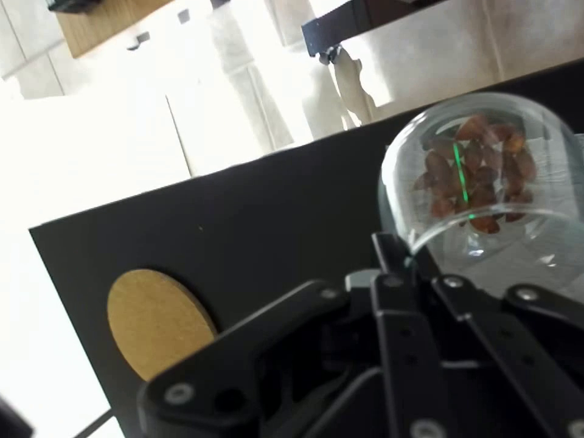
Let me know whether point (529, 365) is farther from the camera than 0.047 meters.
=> yes
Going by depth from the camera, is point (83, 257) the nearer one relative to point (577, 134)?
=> no
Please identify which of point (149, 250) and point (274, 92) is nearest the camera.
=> point (149, 250)
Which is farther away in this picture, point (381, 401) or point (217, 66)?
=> point (217, 66)
